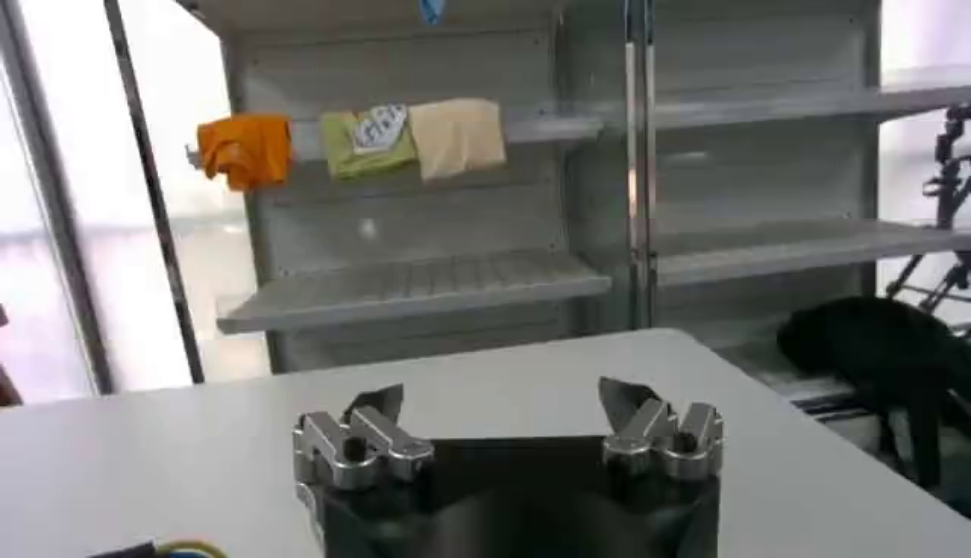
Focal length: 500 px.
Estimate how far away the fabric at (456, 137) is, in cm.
108.2
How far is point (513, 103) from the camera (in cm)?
147.2
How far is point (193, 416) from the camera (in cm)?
52.4
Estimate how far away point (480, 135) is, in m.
1.091
